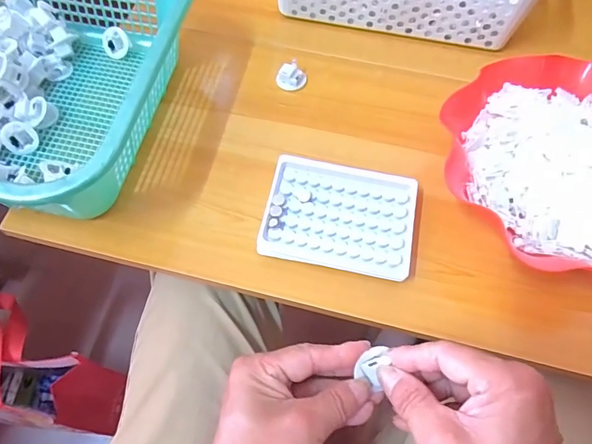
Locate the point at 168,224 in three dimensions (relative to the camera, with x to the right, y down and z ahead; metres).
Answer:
(-0.121, 0.002, 0.411)

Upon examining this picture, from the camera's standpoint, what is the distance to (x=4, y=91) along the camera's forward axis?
1.390 feet

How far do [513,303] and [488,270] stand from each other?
0.04 metres

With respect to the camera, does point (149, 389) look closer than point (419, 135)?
Yes

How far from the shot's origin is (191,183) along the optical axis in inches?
16.98

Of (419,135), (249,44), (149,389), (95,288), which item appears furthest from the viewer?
(95,288)

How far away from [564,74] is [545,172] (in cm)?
10.1

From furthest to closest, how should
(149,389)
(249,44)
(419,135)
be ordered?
1. (249,44)
2. (419,135)
3. (149,389)

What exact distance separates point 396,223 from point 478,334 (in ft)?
0.38

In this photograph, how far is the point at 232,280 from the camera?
396mm

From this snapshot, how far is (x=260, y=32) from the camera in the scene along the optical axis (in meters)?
0.53

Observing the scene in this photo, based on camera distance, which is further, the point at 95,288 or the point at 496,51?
the point at 95,288

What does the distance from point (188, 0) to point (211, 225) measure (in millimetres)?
213

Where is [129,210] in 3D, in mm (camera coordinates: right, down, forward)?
(-161, -11, 415)

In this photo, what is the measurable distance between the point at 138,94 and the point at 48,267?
0.68m

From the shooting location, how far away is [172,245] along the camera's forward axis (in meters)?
0.41

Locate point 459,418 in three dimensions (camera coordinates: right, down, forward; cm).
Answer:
(9.0, 10.9, 24.9)

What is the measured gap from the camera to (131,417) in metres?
0.39

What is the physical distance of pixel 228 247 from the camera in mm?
404

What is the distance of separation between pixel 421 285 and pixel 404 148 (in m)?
0.15

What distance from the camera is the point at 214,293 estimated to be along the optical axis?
42.5cm

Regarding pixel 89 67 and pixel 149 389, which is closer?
pixel 149 389

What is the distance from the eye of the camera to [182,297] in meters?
0.41
